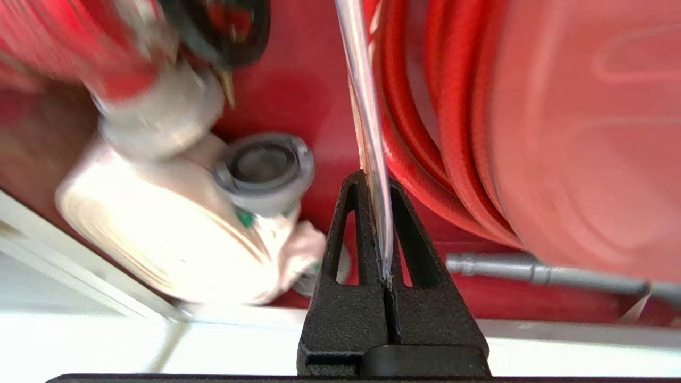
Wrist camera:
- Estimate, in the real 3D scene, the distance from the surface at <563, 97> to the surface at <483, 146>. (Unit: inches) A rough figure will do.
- about 2 inches
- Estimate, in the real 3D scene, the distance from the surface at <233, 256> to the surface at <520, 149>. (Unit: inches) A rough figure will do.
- about 13 inches
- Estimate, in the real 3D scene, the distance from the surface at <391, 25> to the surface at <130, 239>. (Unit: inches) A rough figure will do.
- about 15 inches
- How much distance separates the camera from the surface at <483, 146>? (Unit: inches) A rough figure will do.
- about 8 inches
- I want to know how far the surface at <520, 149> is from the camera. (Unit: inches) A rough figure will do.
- about 8 inches
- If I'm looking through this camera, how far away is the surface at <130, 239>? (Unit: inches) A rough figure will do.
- about 16 inches
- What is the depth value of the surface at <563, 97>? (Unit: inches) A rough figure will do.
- about 7 inches
